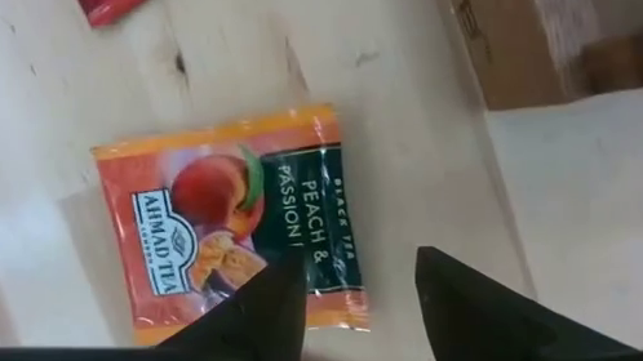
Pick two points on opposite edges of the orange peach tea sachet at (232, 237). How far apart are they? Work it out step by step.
True span ~ 7.3 cm
Opposite edges: (123, 258), (348, 216)
Span in the image = sqrt((348 - 123)**2 + (258 - 216)**2) = 229 px
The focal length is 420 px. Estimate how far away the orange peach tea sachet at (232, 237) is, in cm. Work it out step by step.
Depth = focal length * true span / span in the image = 420 * 7.3 / 229 = 13.4 cm
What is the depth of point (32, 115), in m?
0.13
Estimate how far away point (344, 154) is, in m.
0.12
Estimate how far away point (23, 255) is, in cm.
14.1
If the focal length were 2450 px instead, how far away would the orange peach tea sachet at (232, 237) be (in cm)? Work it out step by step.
Depth = focal length * true span / span in the image = 2450 * 7.3 / 229 = 78.1 cm
